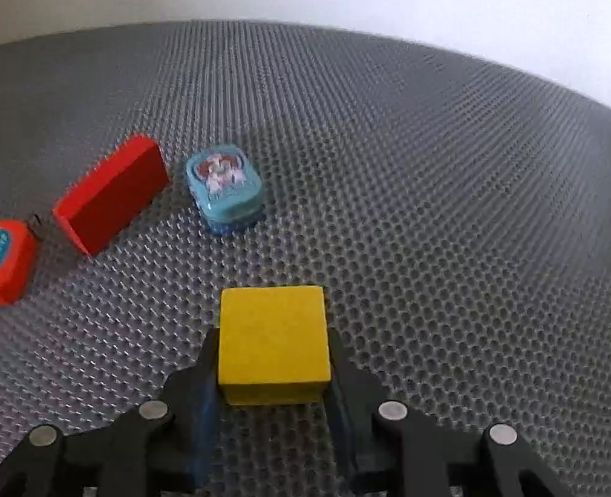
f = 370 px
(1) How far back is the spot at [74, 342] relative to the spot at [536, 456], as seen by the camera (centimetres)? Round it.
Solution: 7 centimetres
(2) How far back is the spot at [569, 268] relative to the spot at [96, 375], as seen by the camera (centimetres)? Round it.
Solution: 3 centimetres
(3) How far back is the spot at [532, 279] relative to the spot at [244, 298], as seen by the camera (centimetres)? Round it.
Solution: 4 centimetres
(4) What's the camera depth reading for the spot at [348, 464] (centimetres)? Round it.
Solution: 7 centimetres
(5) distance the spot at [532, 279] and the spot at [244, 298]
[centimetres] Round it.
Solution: 12 centimetres
